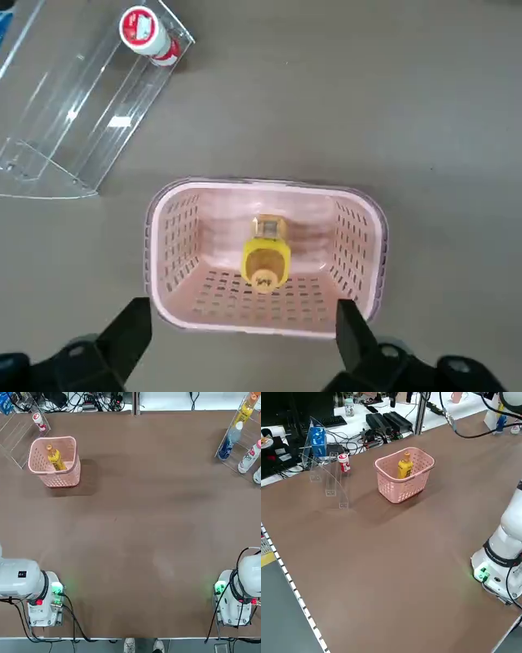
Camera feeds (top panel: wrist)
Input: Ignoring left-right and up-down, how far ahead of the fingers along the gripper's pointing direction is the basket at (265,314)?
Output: Approx. 27.3 centimeters
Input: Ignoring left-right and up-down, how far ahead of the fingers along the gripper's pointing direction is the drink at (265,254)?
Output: Approx. 21.8 centimeters
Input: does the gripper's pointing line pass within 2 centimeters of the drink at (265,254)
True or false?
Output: False
